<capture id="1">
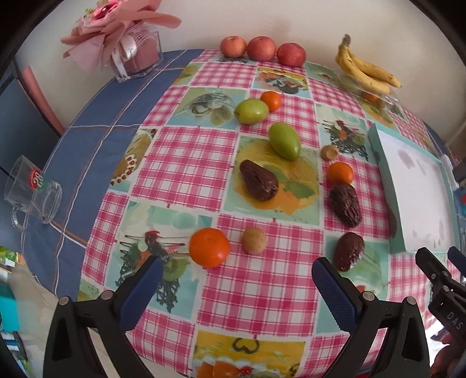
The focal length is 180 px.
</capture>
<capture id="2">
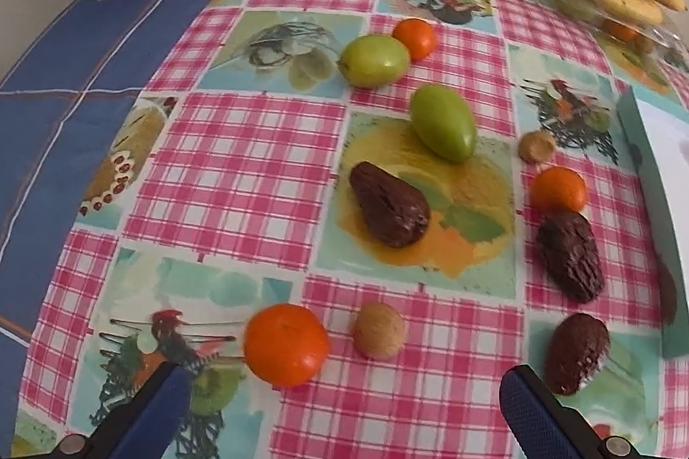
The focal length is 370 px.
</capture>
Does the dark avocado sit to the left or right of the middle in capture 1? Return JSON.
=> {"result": "right"}
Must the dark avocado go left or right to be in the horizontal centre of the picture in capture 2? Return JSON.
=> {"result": "left"}
